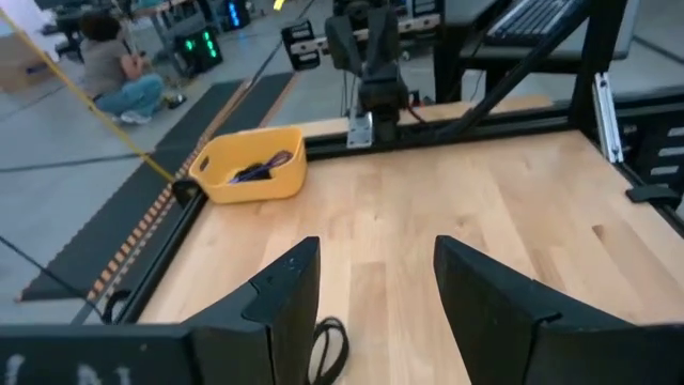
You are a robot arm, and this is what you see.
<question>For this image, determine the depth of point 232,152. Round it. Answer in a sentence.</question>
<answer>The distance between the lens and point 232,152 is 72 cm.</answer>
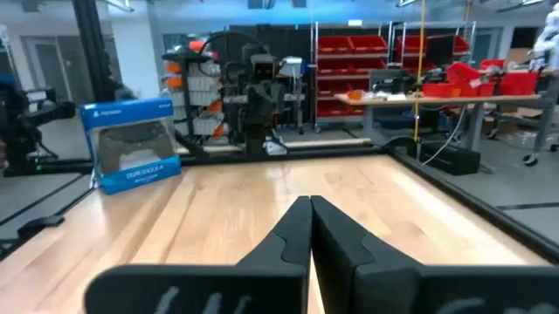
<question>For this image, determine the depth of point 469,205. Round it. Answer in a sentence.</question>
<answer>The distance between the lens and point 469,205 is 47 cm.</answer>
